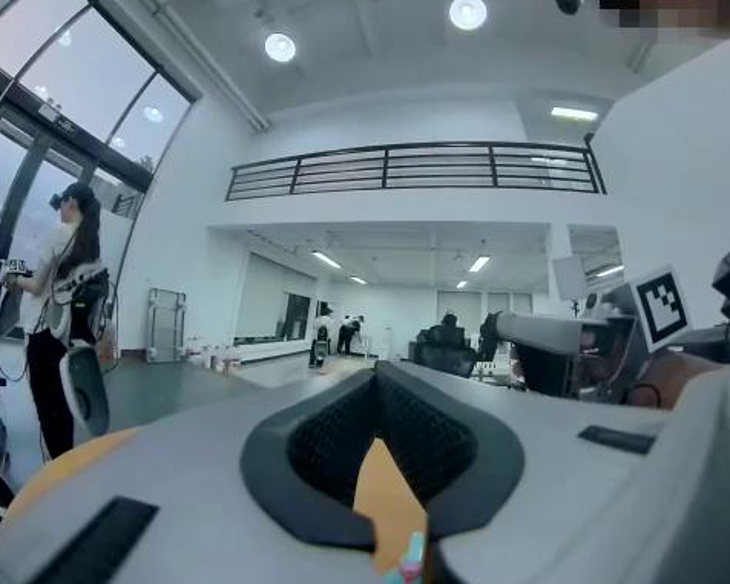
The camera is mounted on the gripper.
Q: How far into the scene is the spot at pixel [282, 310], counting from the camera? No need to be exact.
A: 6.3 metres.
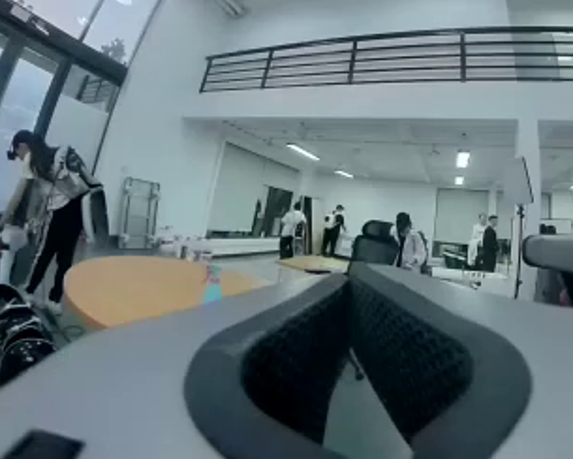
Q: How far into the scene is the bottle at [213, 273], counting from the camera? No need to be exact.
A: 1.0 metres.
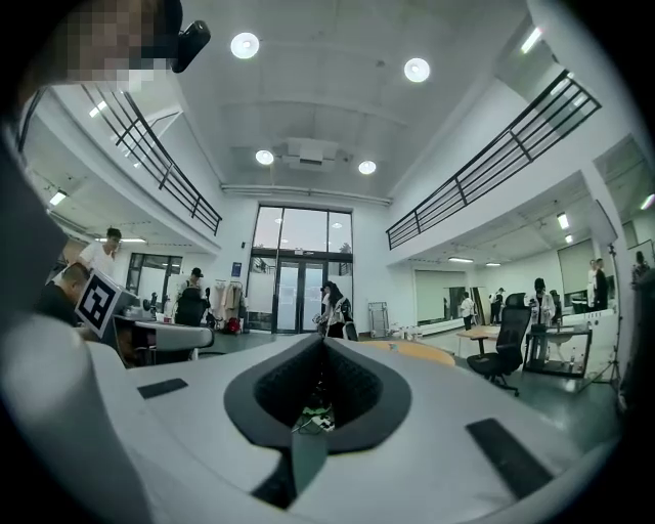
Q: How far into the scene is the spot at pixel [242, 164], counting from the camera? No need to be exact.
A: 4.6 metres.
